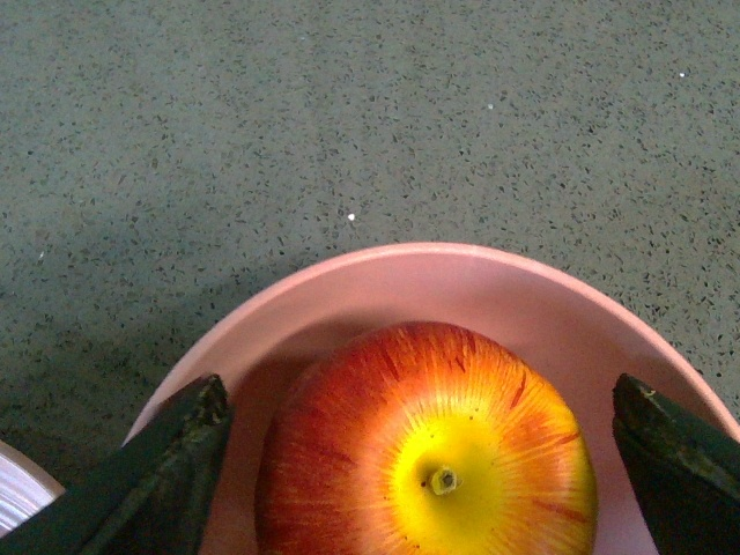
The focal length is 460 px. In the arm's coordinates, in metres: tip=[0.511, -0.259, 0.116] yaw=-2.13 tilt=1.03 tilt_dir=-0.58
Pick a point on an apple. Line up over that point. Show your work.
Apple: at (427, 446)
Going straight down, the gripper lands at: (410, 381)
Offset right in the image ≈ 0.001 m
Offset up in the image ≈ -0.016 m
Image right, in the arm's axes = (cos(yaw), sin(yaw)) = (cos(-2.13), sin(-2.13)) = (-0.531, -0.848)
Image up, in the arm's axes = (-sin(yaw), cos(yaw)) = (0.848, -0.531)
Move = offset right × image right + offset up × image up = 0.001 × (-0.531, -0.848) + (-0.016) × (0.848, -0.531) = (-0.014, 0.008) m
New position = tip + move = (0.511, -0.259) + (-0.014, 0.008) = (0.497, -0.251) m
Distance to move = √((-0.014)² + 0.008²) = 0.016 m
Already lined up (within 0.02 m)? 0.016 < 0.02, so yes
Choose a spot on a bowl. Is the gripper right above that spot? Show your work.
Bowl: at (464, 283)
Going straight down, the gripper lands at: (410, 381)
Offset right in the image ≈ 0.015 m
Offset up in the image ≈ 0.026 m
Image right, in the arm's axes = (cos(yaw), sin(yaw)) = (cos(-2.13), sin(-2.13)) = (-0.531, -0.848)
Image up, in the arm's axes = (-sin(yaw), cos(yaw)) = (0.848, -0.531)
Move = offset right × image right + offset up × image up = 0.015 × (-0.531, -0.848) + 0.026 × (0.848, -0.531) = (0.014, -0.027) m
New position = tip + move = (0.511, -0.259) + (0.014, -0.027) = (0.525, -0.286) m
Distance to move = √(0.014² + (-0.027)²) = 0.030 m
Lined up (within 0.02 m)? 0.030 ≥ 0.02, so no
